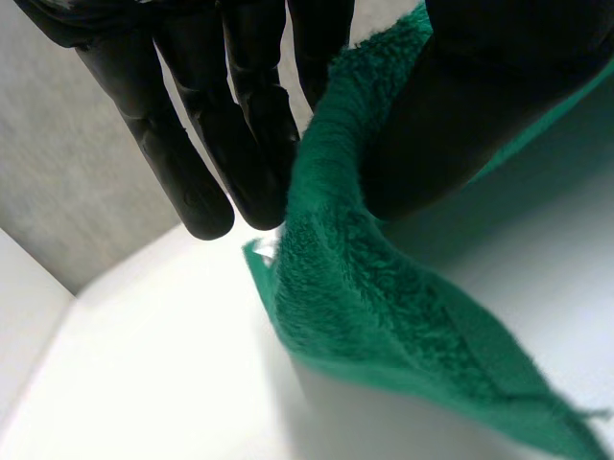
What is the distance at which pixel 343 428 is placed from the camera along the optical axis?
20.3 centimetres

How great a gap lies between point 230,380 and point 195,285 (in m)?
0.221

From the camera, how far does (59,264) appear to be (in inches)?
26.42

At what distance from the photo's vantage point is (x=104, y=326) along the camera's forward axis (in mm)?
508

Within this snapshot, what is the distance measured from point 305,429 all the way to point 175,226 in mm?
560

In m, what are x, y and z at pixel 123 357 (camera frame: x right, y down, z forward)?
(-0.200, 0.136, 0.406)

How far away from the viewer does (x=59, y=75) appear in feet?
1.904

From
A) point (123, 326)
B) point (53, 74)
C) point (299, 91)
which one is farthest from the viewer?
point (299, 91)

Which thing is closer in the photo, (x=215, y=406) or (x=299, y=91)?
(x=215, y=406)

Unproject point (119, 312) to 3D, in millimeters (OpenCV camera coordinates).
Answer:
(-262, 111, 521)

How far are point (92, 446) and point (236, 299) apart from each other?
173 mm

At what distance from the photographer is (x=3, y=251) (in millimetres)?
587

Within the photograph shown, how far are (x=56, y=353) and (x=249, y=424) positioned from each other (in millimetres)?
414

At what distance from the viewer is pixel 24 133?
592 millimetres

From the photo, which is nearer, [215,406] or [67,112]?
[215,406]

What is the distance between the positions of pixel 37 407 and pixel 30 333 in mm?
159

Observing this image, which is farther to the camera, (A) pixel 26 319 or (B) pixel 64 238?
(B) pixel 64 238

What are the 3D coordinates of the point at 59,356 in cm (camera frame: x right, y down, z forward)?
(-32.9, 16.4, 49.3)

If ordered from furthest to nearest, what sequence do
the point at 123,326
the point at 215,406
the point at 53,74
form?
the point at 53,74
the point at 123,326
the point at 215,406

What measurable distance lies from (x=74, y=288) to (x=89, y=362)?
310 mm

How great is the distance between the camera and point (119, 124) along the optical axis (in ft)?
2.055

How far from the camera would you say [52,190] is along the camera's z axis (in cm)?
62.9

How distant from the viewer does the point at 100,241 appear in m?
0.680
